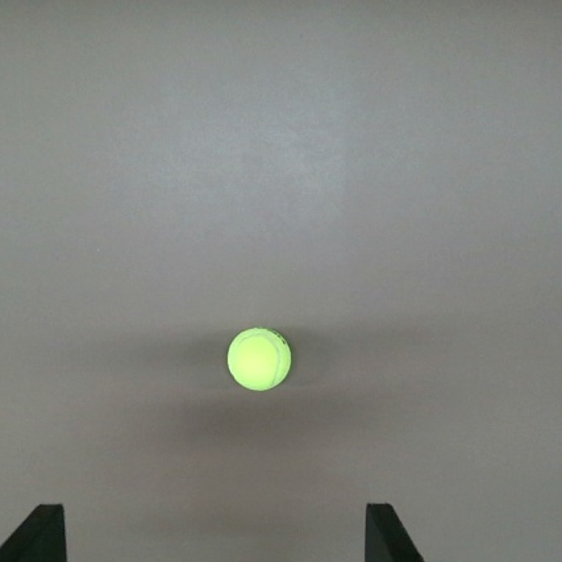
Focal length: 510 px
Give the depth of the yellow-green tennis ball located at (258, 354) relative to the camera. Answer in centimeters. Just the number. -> 48.6
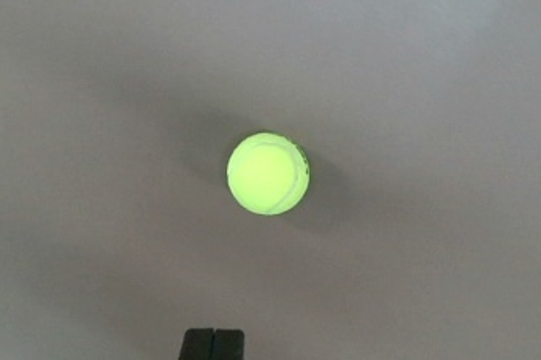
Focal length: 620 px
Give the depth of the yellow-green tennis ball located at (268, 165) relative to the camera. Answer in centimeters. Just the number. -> 45.2
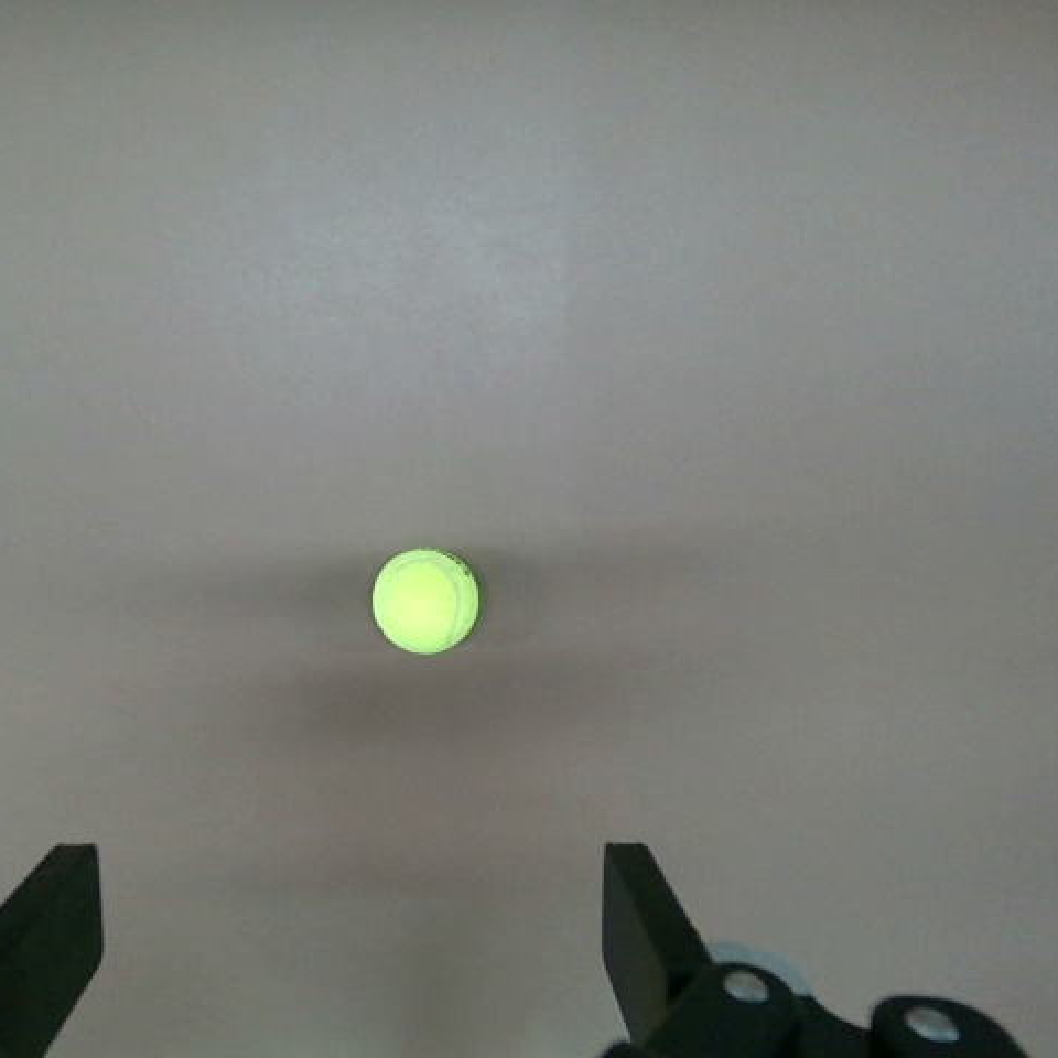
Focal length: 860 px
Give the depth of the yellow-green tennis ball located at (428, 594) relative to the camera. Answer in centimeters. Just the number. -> 48.6
